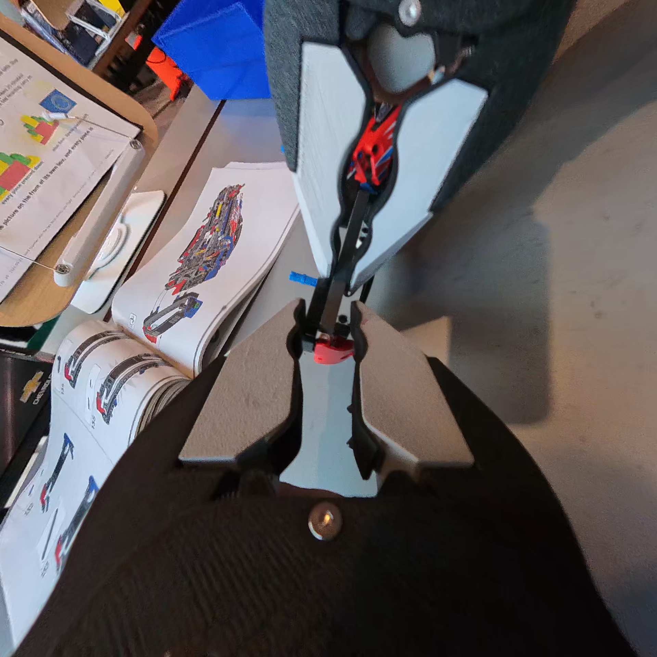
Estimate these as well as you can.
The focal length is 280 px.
<question>Would you say the pale worktop @ (x=586, y=248) is behind the open instruction booklet @ (x=220, y=248), depth-wise, from the camera's view? (yes/no)</question>
<answer>no</answer>
<question>Would you say point (x=154, y=114) is behind point (x=403, y=143), depth-wise, from the camera's view? (yes/no)</question>
<answer>yes</answer>
<question>Would you say point (x=296, y=118) is behind point (x=98, y=95), depth-wise, from the camera's view? (yes/no)</question>
<answer>no</answer>
<question>Would you say point (x=372, y=478) is behind point (x=124, y=350), depth-wise, from the camera's view? (yes/no)</question>
<answer>no</answer>
<question>More than 51 cm between the camera and point (x=17, y=218)? (yes/no)</question>
<answer>no</answer>
<question>What's the straight distance from point (x=17, y=218) over to the pale worktop @ (x=586, y=248)?</question>
<answer>about 52.0 cm</answer>
